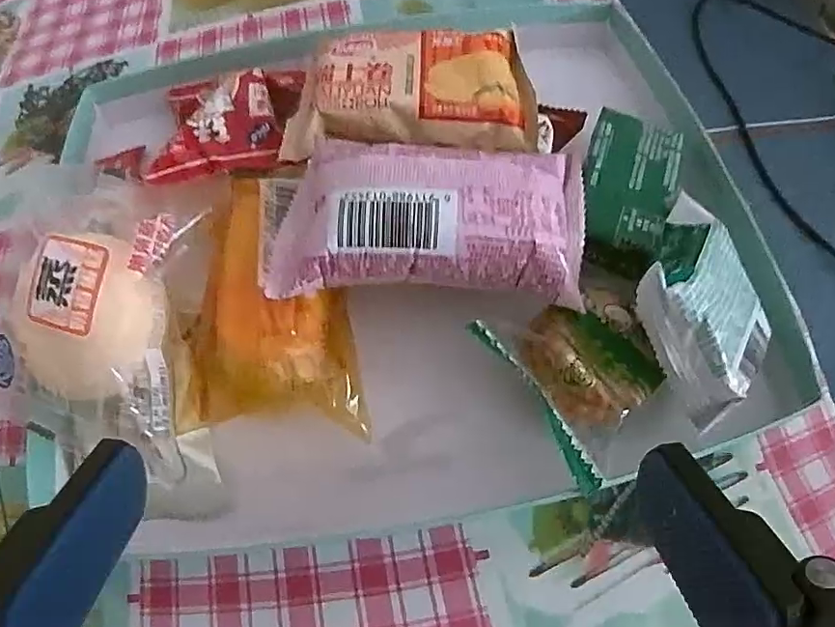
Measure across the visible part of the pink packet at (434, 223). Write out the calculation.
Physical size ≈ 10.2 cm
Opposite edges: (285, 218), (583, 228)
Size in pixels = √((583 - 285)² + (228 - 218)²) = 298 px
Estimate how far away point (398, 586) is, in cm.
18.2
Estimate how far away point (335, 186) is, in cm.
19.2
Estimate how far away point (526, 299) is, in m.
0.23
